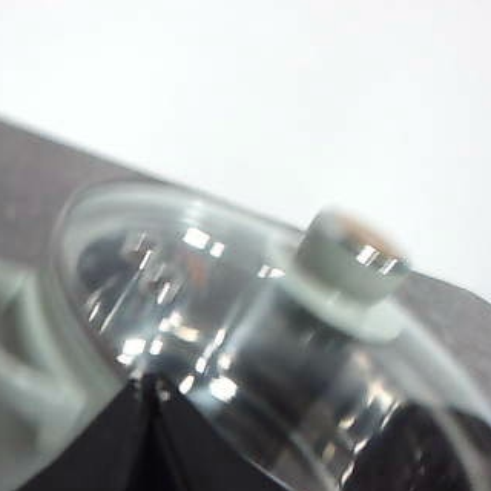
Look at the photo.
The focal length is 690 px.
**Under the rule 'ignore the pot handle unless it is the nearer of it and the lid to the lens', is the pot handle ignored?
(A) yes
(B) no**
B

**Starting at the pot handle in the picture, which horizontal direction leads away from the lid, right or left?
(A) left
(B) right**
A

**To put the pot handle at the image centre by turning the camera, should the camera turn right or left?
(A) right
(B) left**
B

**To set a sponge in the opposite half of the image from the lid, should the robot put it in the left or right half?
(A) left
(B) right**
A

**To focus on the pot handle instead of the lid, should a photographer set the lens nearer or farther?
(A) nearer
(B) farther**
A

